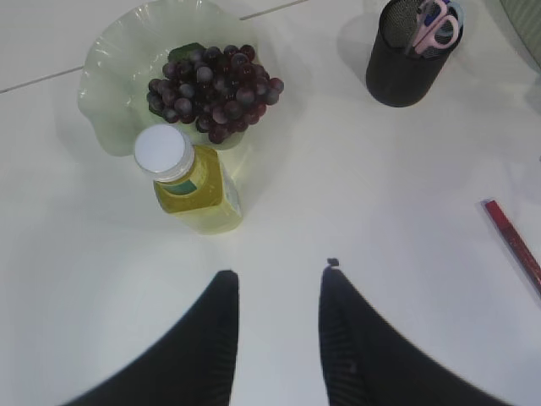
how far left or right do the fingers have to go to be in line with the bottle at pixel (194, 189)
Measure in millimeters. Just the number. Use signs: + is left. 69
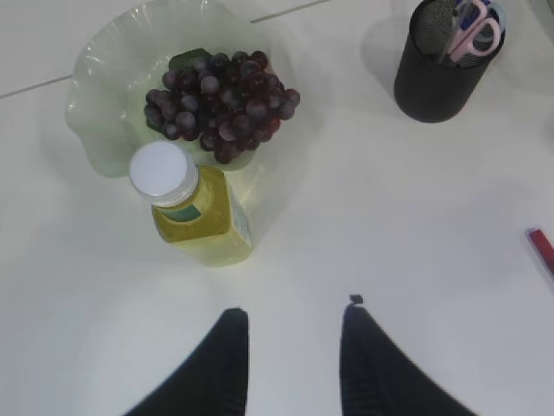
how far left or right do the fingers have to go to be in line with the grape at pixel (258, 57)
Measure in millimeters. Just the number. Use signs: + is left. 32
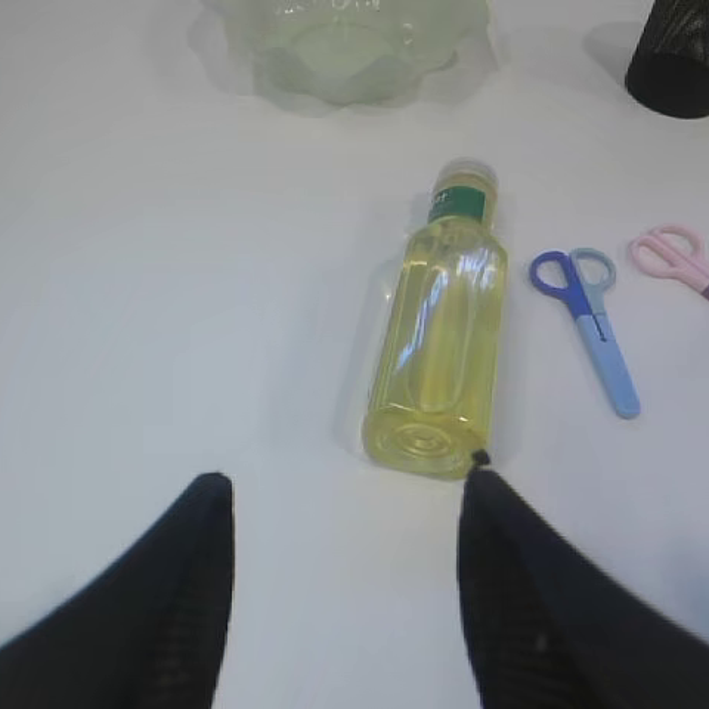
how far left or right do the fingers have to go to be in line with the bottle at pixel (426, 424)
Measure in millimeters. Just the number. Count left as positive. -40
